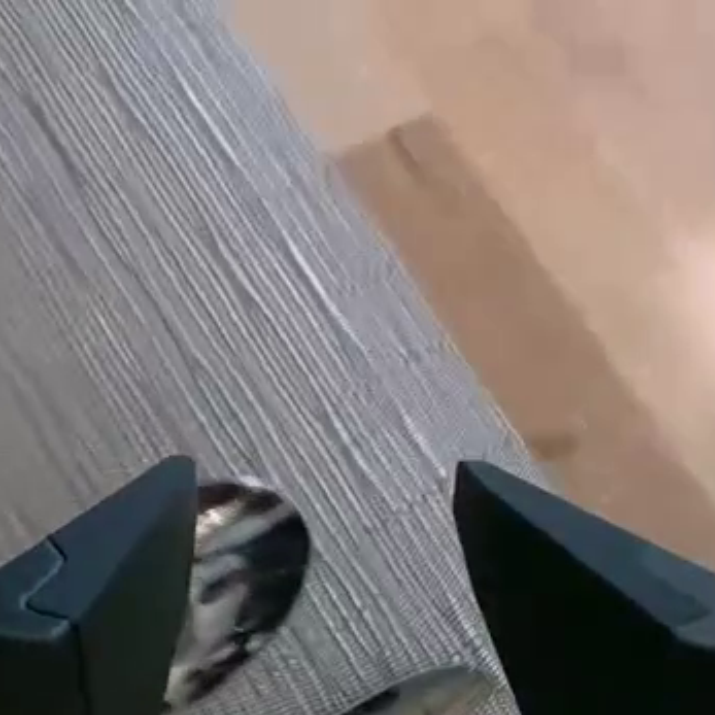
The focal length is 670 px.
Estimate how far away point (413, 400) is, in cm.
16.8
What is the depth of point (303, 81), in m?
0.190
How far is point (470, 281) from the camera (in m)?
0.185
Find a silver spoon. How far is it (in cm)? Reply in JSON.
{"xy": [252, 534], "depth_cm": 15.0}
